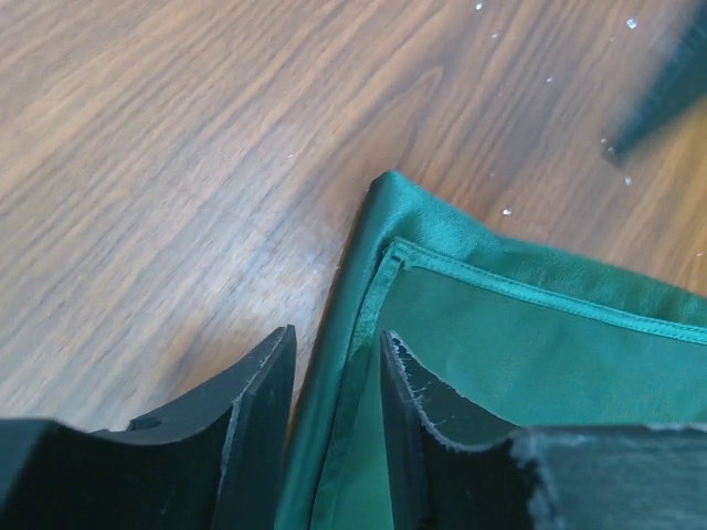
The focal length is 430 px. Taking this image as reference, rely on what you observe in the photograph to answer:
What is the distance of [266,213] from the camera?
6.84 inches

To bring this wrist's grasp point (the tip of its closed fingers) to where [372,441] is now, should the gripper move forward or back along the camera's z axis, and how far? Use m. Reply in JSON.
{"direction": "forward", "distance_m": 0.019}

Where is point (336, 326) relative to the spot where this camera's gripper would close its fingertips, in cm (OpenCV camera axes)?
(-0.1, -0.2, 2.3)

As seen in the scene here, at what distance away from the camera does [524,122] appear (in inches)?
8.80

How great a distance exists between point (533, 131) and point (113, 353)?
217 millimetres

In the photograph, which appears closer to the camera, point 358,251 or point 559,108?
point 358,251

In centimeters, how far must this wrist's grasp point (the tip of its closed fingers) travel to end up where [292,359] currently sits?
1.7

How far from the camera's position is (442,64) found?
0.705 feet

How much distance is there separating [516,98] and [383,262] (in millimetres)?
123

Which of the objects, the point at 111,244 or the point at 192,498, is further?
the point at 111,244

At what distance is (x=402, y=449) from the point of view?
8.4 centimetres

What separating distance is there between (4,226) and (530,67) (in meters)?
0.25

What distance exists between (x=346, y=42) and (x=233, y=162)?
0.268 feet

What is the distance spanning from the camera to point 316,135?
0.19 metres

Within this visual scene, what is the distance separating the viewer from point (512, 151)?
0.712 feet

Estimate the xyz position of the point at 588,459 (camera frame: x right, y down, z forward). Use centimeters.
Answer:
(1.7, 1.4, 3.2)

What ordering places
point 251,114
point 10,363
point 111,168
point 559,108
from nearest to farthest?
point 10,363 < point 111,168 < point 251,114 < point 559,108

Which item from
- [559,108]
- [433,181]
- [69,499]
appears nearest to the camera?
[69,499]

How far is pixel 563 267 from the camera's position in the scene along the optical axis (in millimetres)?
204

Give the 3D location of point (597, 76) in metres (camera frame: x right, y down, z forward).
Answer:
(0.137, -0.111, 0.247)

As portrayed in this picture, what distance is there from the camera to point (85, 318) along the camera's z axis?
0.484ft

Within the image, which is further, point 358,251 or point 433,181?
point 433,181

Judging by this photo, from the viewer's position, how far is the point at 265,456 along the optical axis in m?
0.10

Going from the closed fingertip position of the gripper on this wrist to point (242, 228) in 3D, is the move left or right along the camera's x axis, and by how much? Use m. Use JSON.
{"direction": "left", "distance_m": 0.038}

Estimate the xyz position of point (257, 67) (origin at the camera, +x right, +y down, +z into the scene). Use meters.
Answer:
(-0.044, -0.087, 0.185)

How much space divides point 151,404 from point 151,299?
37 mm
